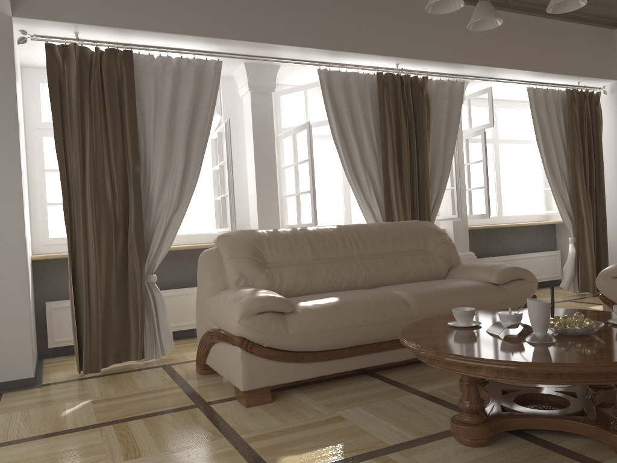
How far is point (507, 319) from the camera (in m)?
2.204
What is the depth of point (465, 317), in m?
2.423
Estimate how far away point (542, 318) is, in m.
2.016
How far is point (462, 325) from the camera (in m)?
2.449
